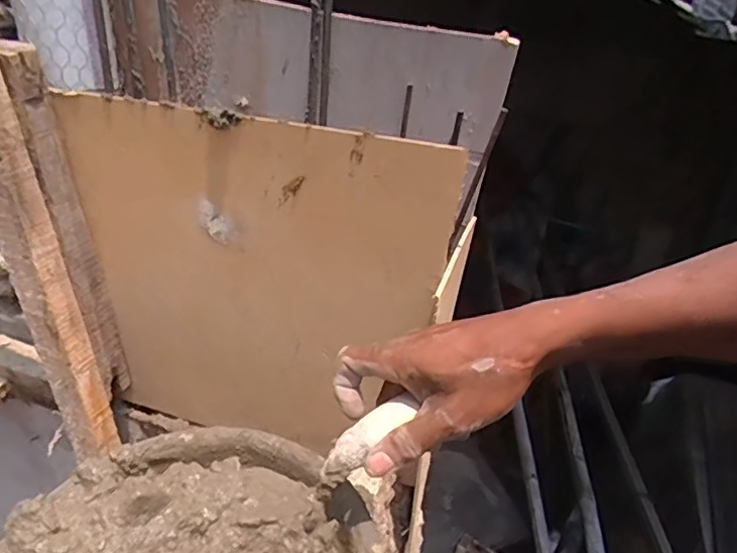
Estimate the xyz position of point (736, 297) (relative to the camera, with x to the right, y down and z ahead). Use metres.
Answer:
(0.218, 0.012, 0.336)

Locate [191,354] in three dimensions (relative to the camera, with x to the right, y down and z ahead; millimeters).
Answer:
(-226, 100, 766)

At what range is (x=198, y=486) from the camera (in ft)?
1.15

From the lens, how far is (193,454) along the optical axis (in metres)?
0.47

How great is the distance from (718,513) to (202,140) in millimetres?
2145

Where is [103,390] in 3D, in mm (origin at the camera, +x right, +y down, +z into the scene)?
(-339, 145, 774)

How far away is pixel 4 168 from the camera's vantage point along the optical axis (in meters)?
0.59

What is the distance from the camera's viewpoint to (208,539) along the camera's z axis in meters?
0.33

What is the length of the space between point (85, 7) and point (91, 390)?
0.44 m

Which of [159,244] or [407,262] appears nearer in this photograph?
[407,262]

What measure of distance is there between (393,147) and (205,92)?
0.964 ft

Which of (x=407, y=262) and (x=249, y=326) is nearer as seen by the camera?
(x=407, y=262)

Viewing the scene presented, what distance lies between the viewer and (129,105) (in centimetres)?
59.9

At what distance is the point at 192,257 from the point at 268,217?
12.9cm

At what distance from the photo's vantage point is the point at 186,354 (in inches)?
30.33

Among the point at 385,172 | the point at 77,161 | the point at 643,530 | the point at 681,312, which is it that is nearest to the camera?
the point at 681,312

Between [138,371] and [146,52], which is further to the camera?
[138,371]

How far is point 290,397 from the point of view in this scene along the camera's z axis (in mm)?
730

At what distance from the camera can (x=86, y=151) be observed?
64.6 centimetres

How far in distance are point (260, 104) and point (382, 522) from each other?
1.687ft

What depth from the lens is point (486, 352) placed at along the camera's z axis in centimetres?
35.8

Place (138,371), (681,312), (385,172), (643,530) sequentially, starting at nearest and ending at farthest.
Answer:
(681,312) < (385,172) < (138,371) < (643,530)

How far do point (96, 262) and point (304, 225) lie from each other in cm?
28.3
